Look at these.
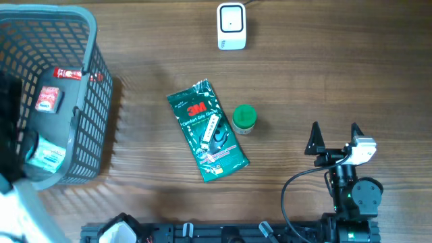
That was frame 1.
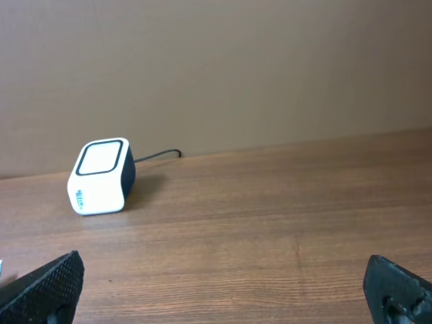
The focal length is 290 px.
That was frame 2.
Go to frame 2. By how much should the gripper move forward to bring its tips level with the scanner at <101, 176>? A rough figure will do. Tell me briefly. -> 34 cm along the approach axis.
